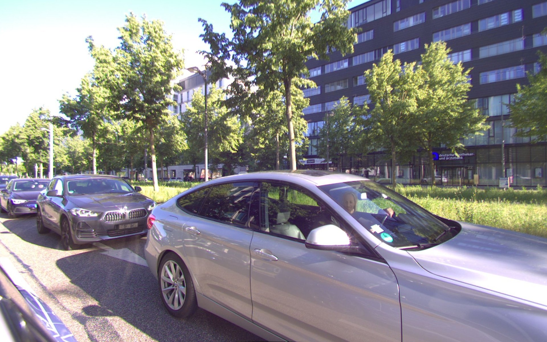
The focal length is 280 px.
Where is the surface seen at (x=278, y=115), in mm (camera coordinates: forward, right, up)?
(24010, 788, 4494)

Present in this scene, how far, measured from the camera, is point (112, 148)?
46502 mm

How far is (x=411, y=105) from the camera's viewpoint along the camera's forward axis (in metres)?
19.2

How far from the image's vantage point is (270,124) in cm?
2386

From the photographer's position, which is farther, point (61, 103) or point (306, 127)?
point (306, 127)

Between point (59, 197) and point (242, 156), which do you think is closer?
point (59, 197)

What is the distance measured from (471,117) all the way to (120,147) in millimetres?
48107

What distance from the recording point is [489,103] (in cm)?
3532

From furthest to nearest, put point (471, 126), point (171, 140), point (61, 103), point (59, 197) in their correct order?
point (171, 140) > point (471, 126) > point (61, 103) > point (59, 197)

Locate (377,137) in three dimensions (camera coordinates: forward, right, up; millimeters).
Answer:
(18766, 7123, 2092)

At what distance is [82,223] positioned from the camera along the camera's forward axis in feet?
17.9

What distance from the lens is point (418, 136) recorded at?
25.7m

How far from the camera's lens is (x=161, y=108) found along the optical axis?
604 inches

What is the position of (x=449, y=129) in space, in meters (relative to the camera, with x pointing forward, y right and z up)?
(25.18, 15.95, 3.46)

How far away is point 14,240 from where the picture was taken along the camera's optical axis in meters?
6.80

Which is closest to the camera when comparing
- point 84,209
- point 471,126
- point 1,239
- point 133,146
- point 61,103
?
point 84,209

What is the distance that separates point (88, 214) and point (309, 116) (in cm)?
4905

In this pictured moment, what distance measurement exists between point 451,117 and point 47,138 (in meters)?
44.9

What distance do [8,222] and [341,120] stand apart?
2964 centimetres

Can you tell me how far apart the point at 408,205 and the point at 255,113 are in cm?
996

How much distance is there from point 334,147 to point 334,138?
4.14ft

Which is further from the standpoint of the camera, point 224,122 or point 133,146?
point 133,146

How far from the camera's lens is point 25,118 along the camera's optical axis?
42838mm
